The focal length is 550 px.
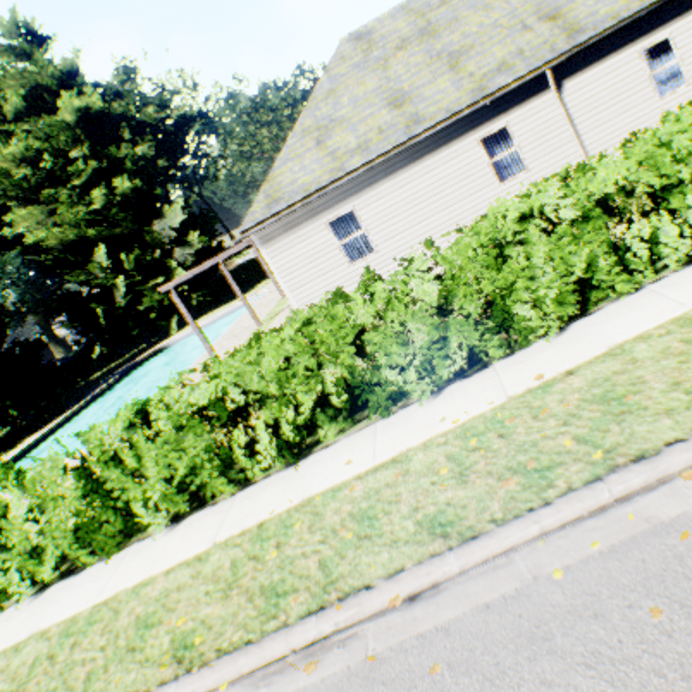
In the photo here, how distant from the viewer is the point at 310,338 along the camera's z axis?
302 inches

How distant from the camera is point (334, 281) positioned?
1665 centimetres

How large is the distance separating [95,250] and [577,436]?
1681 inches

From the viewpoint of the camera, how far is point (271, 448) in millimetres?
7951

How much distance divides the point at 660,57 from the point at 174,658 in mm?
17322

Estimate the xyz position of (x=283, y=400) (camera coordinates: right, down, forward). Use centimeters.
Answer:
(-81, 69, 774)

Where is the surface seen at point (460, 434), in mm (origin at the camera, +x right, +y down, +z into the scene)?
(1292, 956, 6163)

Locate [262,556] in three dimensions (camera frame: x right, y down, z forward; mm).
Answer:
(-847, 2195, 6285)

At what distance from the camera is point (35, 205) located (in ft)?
136

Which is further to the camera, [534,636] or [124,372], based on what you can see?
[124,372]

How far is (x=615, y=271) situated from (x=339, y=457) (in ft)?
14.0

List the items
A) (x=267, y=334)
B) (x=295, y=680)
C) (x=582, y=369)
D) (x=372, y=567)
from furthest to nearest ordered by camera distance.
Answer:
(x=267, y=334)
(x=582, y=369)
(x=372, y=567)
(x=295, y=680)

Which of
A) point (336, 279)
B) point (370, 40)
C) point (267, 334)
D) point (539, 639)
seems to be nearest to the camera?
point (539, 639)

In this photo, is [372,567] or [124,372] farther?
[124,372]

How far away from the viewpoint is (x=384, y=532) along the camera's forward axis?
5386 mm

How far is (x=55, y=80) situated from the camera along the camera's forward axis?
38.8m

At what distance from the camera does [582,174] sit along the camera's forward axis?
7.14 m

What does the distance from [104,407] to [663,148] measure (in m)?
32.0

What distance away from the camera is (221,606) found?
5894 millimetres

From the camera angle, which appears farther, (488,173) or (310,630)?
(488,173)

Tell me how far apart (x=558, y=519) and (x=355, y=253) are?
515 inches

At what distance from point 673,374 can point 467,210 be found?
452 inches

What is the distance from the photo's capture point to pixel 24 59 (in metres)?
38.9
